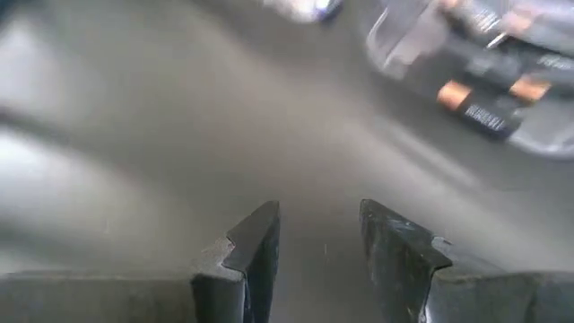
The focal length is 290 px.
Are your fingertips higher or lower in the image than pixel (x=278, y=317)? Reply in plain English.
In the image, the fingertips appear higher than pixel (x=278, y=317).

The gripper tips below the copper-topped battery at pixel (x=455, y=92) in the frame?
Yes.

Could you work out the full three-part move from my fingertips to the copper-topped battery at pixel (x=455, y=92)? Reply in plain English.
91mm right, 34mm up and 83mm forward, gripper frame.

